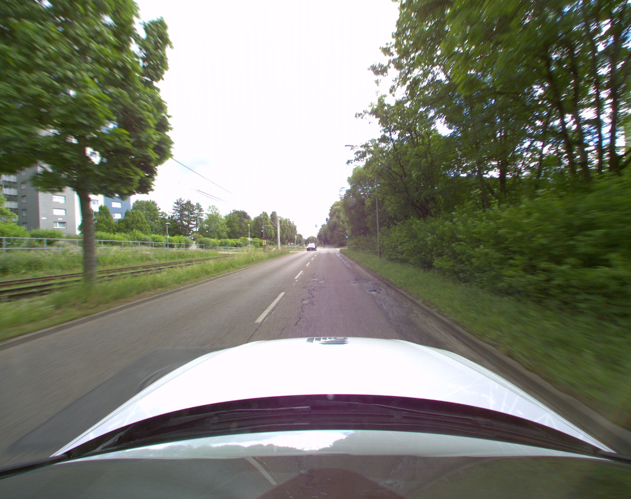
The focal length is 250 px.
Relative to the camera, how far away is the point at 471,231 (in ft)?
20.7

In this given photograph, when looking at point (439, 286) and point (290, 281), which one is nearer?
point (439, 286)

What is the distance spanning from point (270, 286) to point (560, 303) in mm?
7613

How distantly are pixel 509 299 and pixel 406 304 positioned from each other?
2081 millimetres

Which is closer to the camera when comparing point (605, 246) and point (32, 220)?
point (605, 246)

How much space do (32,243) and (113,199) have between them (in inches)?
674

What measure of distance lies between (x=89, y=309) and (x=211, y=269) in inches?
268

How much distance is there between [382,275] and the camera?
32.8 feet

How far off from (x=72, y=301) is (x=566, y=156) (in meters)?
12.7

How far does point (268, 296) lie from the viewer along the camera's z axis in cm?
740

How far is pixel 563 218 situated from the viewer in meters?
4.43

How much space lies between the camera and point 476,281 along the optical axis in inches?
258

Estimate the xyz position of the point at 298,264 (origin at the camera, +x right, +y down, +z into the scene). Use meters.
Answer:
(-1.24, 1.07, 18.74)

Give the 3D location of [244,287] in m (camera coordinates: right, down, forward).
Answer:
(-2.57, 1.34, 9.27)

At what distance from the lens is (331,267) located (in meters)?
15.4

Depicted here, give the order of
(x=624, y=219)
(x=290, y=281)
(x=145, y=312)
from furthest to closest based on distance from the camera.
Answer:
(x=290, y=281)
(x=145, y=312)
(x=624, y=219)

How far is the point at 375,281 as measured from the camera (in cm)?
966

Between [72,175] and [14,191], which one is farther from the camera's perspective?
[14,191]

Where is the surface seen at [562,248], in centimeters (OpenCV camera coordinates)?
(433, -1, 425)

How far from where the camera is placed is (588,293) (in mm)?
4015

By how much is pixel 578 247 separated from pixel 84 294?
10.7 m

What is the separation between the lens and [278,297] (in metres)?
7.21

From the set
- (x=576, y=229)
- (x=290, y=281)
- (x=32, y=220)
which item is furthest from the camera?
(x=32, y=220)
